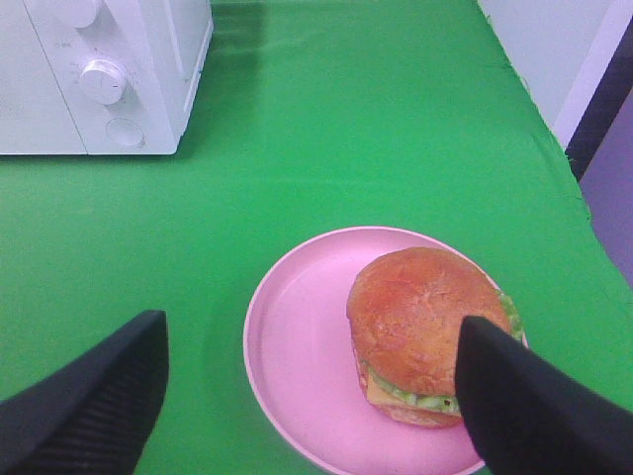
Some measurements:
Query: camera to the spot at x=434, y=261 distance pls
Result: Estimated at 31.8 centimeters.
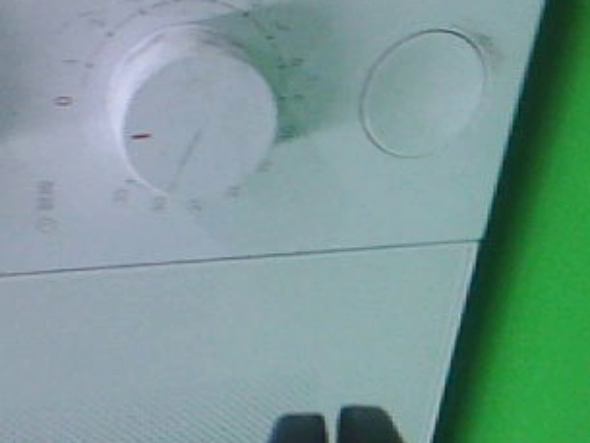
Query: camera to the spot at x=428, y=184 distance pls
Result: Estimated at 25.9 centimeters.
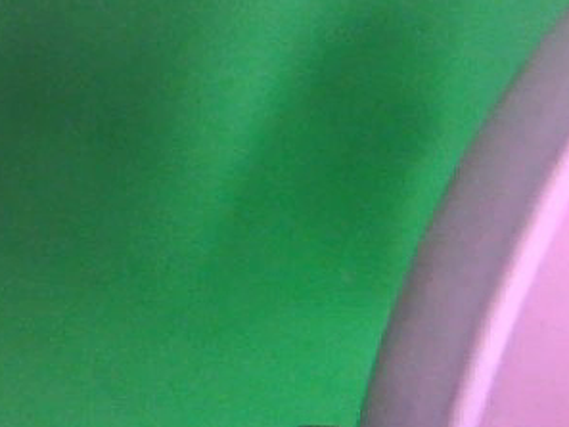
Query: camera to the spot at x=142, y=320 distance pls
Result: Estimated at 21.4 centimeters.
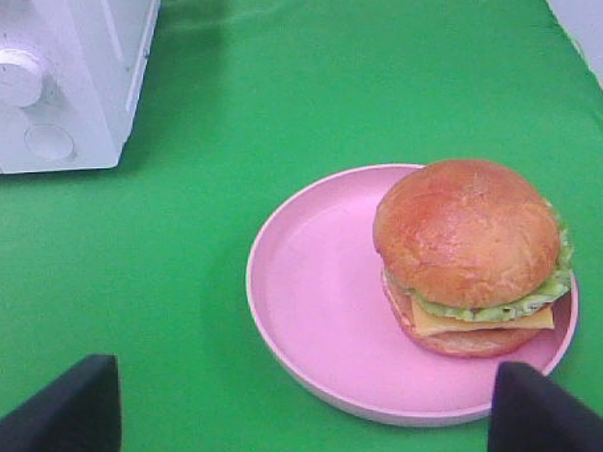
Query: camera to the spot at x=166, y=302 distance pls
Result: Estimated at 44.7 centimeters.
